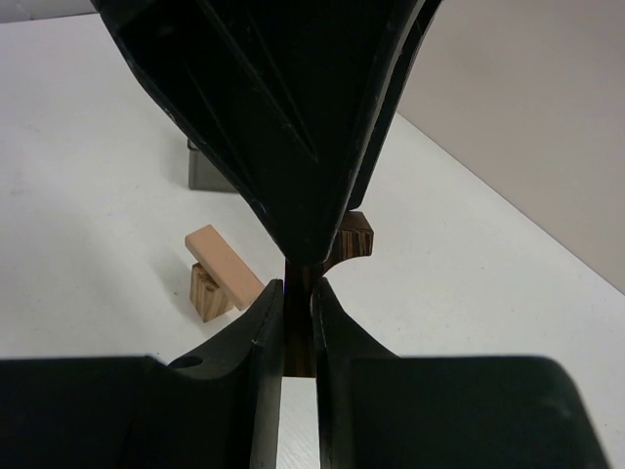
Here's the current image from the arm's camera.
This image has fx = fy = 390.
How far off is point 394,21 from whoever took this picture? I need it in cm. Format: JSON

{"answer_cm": 7.6}

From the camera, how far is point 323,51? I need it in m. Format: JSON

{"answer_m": 0.085}

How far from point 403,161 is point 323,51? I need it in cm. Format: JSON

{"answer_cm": 51.5}

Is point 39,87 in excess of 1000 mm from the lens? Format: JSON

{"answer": false}

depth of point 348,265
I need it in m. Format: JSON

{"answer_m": 0.433}

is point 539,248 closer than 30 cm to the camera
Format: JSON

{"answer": false}

